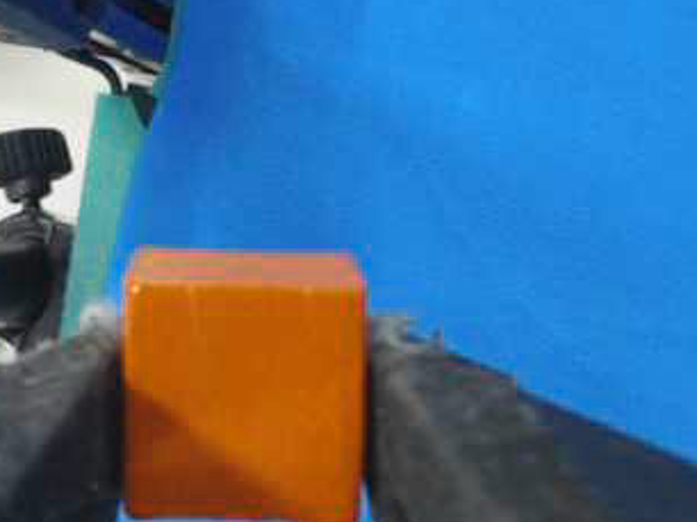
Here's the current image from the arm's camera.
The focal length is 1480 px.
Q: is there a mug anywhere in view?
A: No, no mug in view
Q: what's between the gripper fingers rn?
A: An orange block
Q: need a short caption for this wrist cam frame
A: Gripper holding an orange block over a blue surface
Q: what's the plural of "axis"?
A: Axes
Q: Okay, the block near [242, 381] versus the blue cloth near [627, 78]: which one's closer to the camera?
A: block
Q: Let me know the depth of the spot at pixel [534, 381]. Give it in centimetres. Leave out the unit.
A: 37.2
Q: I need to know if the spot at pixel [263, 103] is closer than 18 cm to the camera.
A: No
